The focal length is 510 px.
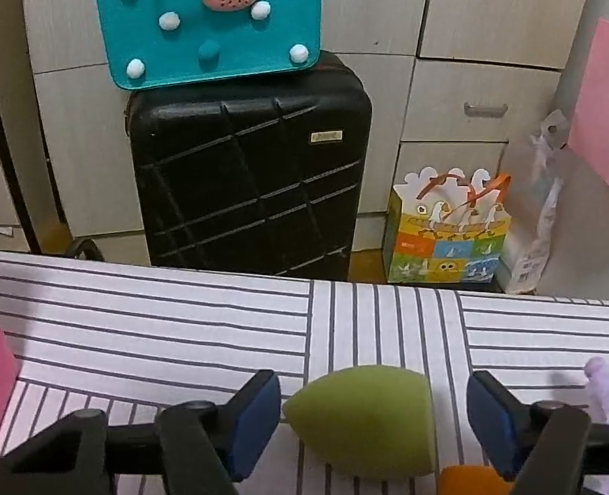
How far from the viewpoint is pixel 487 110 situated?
3.233 feet

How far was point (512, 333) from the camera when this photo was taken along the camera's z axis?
222 millimetres

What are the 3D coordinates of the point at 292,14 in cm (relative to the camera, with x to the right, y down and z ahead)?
(-2.3, -31.3, 63.6)

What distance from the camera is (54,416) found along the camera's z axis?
176 mm

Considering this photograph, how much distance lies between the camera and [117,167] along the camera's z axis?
931 millimetres

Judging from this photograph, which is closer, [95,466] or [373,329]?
[95,466]

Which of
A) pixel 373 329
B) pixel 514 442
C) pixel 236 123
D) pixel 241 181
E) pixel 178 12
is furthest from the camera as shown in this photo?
pixel 241 181

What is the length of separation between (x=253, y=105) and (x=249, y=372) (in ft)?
1.73

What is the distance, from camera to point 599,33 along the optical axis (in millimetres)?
694

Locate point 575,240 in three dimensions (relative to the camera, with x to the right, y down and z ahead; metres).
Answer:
(0.556, -0.017, 0.944)

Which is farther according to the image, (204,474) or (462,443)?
(462,443)

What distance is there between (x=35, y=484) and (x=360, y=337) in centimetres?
16.6

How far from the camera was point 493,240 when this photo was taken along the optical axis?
104.3 centimetres

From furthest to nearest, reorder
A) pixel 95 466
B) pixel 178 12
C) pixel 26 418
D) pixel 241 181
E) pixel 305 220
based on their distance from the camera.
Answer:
pixel 305 220 → pixel 241 181 → pixel 178 12 → pixel 26 418 → pixel 95 466

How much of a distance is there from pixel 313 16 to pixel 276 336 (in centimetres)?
55.5

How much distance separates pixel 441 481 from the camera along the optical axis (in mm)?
157

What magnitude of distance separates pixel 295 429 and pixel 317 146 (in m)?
0.59

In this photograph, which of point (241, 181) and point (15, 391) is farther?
point (241, 181)

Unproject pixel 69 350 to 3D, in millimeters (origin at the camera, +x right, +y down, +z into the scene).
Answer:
(-102, 43, 200)

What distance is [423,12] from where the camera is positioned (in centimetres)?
82.6

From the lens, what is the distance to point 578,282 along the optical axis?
94.1 cm

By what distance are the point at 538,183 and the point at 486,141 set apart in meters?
0.15

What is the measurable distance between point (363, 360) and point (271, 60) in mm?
565
